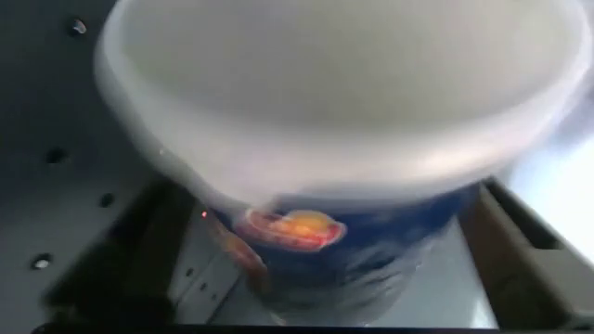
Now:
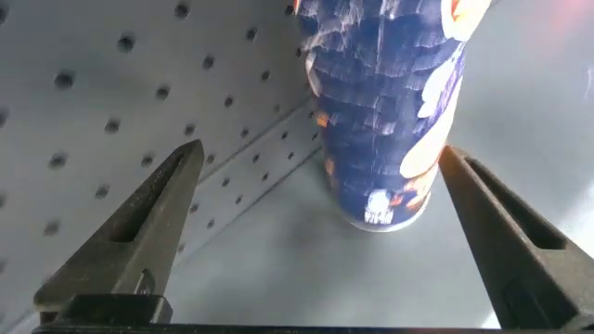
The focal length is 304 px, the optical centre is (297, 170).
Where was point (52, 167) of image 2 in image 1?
out of view
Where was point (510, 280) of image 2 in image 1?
on the gripper
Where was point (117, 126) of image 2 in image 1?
out of view
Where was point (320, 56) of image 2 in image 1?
moved
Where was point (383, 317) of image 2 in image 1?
out of view
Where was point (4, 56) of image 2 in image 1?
out of view
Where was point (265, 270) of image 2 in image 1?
out of view
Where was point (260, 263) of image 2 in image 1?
out of view
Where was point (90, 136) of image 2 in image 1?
out of view
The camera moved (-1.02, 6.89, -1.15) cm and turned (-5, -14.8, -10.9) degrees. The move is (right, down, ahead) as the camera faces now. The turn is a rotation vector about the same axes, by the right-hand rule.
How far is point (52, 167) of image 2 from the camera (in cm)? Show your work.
Same point in image 1: out of view, so can't triangulate
Depth ≈ 12.0 cm
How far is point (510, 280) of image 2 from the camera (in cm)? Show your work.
Same point in image 1: it moves with the camera, so can't triangulate
Depth ≈ 8.3 cm
